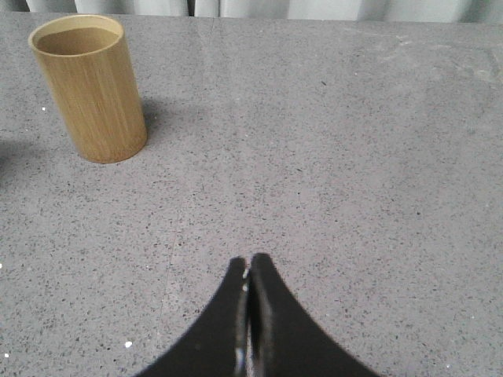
the cup breadth: 0.08 m
depth reading for the cup: 0.39 m
